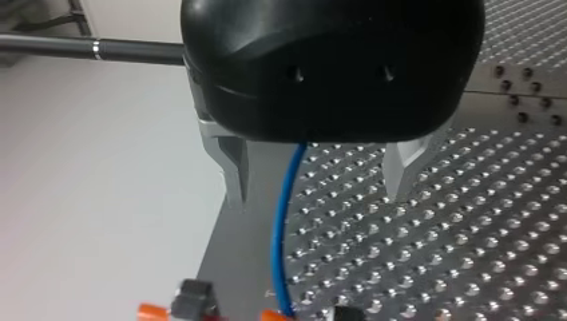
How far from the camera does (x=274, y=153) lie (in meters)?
0.354

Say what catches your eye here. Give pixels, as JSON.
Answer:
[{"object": "cable", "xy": [280, 228]}]

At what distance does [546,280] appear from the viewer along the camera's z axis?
259mm

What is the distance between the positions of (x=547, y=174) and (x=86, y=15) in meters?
1.858

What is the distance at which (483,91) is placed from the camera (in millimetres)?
424

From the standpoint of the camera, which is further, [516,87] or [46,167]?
[46,167]

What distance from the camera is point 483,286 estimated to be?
25.6cm

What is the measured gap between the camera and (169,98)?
5.023 feet

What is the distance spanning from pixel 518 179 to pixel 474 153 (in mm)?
41

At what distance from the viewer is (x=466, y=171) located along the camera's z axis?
0.334 meters

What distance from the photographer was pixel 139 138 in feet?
4.427

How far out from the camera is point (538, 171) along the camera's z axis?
334 millimetres

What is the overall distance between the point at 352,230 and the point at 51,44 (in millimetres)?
530

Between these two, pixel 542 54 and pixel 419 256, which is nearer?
pixel 419 256

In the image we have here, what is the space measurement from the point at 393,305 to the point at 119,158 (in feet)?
3.899

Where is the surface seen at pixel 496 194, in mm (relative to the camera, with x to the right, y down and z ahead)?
(161, 17, 315)

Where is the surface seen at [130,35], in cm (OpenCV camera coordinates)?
(-67.2, -58.7, 174.0)

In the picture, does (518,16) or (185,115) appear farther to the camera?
(185,115)
